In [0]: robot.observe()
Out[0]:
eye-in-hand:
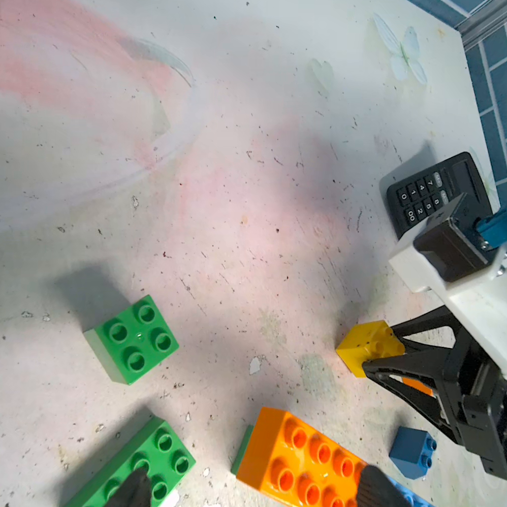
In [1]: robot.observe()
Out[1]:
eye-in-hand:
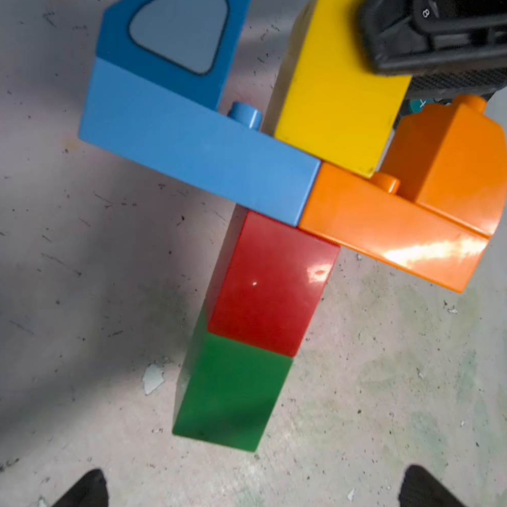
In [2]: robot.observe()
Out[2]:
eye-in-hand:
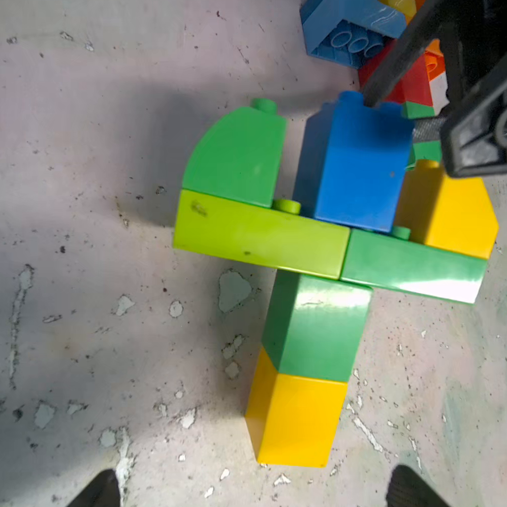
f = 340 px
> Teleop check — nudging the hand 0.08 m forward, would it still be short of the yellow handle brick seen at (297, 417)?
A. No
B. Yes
A
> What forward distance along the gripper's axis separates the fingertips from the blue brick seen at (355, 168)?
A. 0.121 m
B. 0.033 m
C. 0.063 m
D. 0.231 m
C
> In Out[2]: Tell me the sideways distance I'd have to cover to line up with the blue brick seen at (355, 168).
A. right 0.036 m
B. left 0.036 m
A
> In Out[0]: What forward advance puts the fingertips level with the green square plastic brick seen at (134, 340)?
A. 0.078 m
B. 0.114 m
A
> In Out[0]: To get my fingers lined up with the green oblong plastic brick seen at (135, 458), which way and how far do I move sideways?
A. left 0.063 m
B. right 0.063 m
A
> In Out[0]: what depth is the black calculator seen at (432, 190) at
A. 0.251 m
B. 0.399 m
B
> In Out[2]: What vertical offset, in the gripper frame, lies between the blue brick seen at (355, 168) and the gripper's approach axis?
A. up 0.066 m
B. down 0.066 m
A
